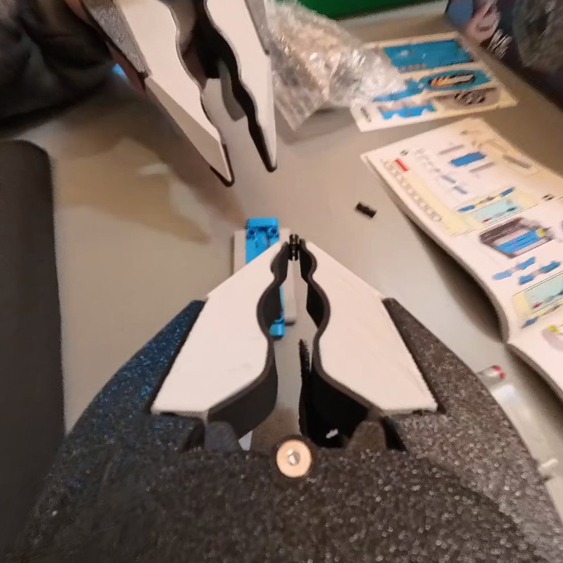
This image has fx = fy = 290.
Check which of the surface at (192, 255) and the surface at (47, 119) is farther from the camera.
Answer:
the surface at (47, 119)
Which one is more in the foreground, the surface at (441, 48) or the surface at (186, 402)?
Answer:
the surface at (186, 402)
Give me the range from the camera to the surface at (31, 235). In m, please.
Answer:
0.204 m
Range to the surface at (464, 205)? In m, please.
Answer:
0.214 m
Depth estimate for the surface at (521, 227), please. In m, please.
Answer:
0.197 m
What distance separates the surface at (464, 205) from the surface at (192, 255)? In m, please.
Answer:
0.209 m
